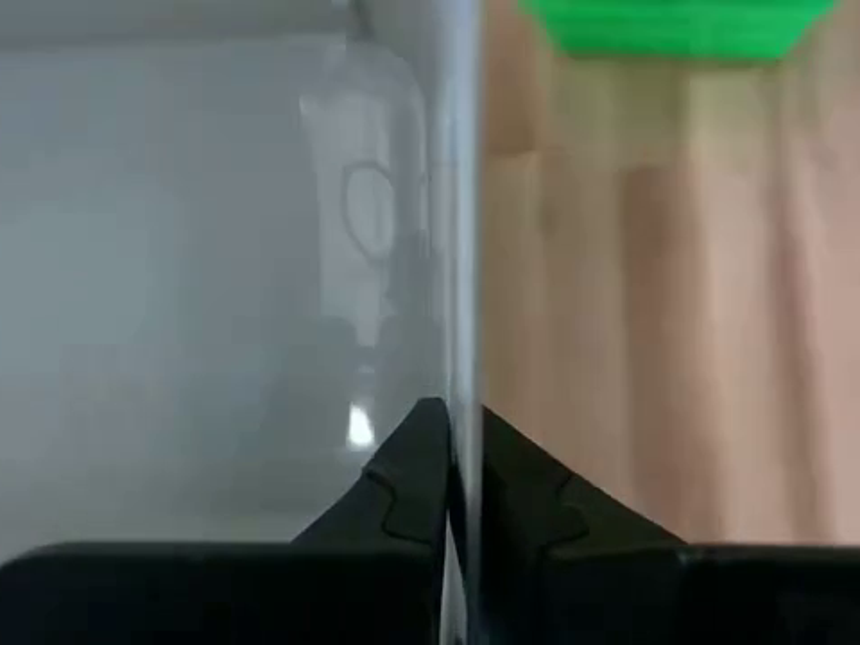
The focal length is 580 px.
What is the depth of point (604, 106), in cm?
34.5
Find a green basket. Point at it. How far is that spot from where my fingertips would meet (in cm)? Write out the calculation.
Where the fingertips would meet: pixel (461, 428), depth ~ 11.0 cm
Green basket: pixel (731, 29), depth ~ 30.3 cm
Ahead = object depth - fingertip depth = 30.3 - 11.0 = 19.3 cm
Right of the fingertips ~ 16.1 cm
Down from the fingertips ~ -17.6 cm
Straight-line distance = sqrt(ahead**2 + right**2 + down**2) = sqrt(19.3**2 + 16.1**2 + (-17.6)**2) = 30.7 cm
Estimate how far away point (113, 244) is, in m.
0.197
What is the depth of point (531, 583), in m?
0.063
